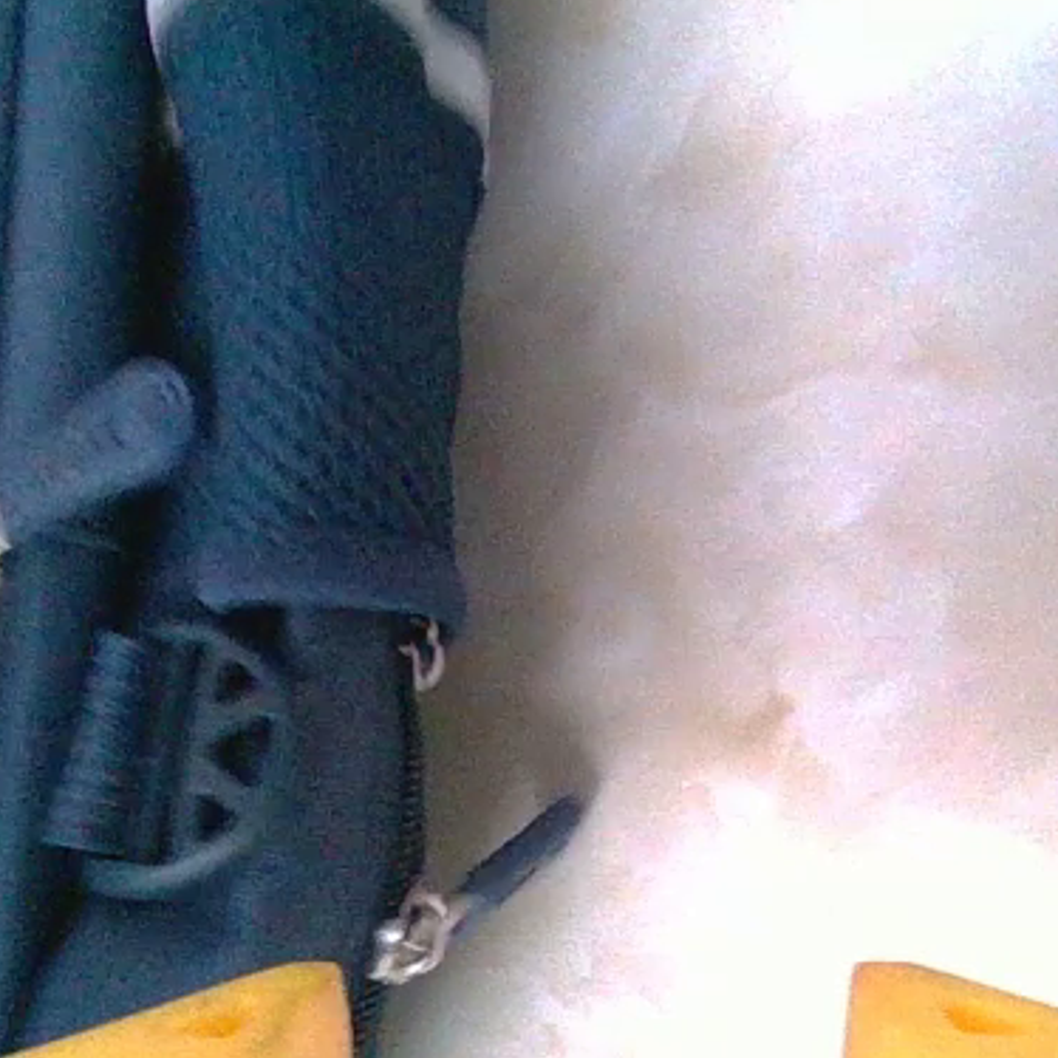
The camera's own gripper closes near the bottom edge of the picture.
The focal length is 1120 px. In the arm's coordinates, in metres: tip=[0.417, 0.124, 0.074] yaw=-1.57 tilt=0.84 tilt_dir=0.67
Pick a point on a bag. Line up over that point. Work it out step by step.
Bag: at (55, 756)
Where the gripper would land: (869, 941)
Offset right in the picture ≈ -0.077 m
Offset up in the picture ≈ 0.023 m
Picture right, in the arm's axes = (cos(yaw), sin(yaw)) = (cos(-1.57), sin(-1.57)) = (0.001, -1.000)
Picture up, in the arm's axes = (-sin(yaw), cos(yaw)) = (1.000, 0.001)
Move = offset right × picture right + offset up × picture up = -0.077 × (0.001, -1.000) + 0.023 × (1.000, 0.001) = (0.023, 0.077) m
Target = tip + move = (0.417, 0.124) + (0.023, 0.077) = (0.440, 0.201) m
Length of the move = √(0.023² + 0.077²) = 0.080 m
Lined up to begin with (within 0.02 m)? 0.080 ≥ 0.02, so no
